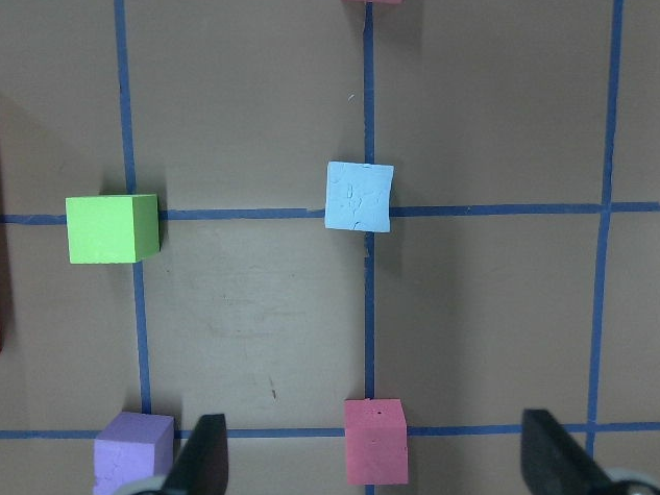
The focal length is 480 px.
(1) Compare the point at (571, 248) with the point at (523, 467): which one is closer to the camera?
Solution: It looks like the point at (523, 467) is nearer.
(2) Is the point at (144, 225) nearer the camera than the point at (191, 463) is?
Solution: no
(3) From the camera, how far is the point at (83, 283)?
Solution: The camera is 51 centimeters from the point at (83, 283).
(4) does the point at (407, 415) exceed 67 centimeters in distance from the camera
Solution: no
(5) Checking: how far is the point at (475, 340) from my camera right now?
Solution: Close to 51 centimeters.
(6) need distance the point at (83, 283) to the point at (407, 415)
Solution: About 37 centimeters.
